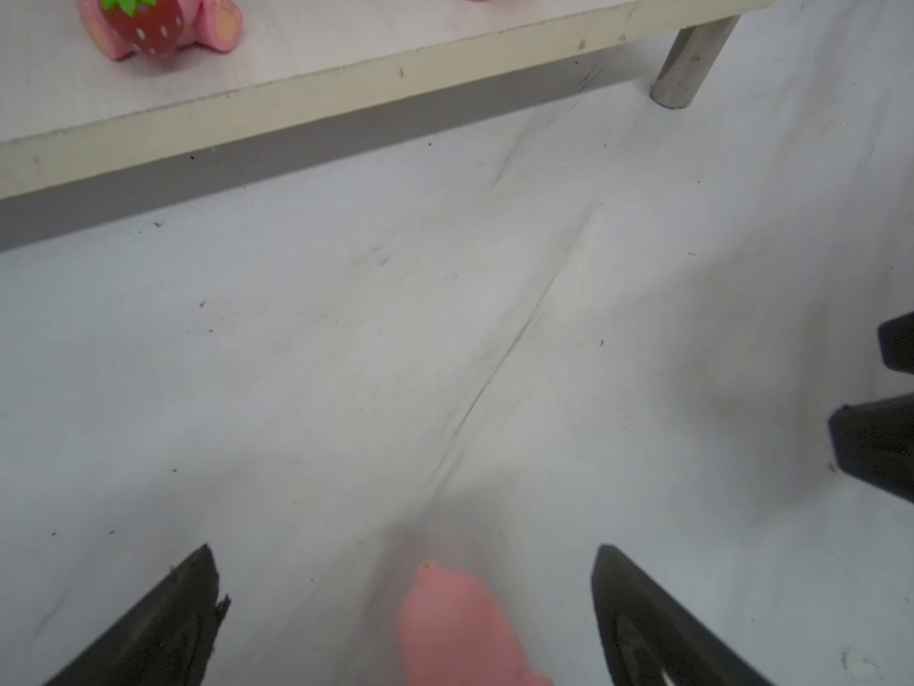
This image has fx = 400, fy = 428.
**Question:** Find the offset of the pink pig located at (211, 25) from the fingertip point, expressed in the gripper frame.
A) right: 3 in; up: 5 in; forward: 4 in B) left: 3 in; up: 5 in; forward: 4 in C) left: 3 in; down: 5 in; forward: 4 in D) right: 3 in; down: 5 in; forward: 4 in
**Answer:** B

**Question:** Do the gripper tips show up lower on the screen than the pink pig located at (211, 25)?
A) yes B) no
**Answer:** A

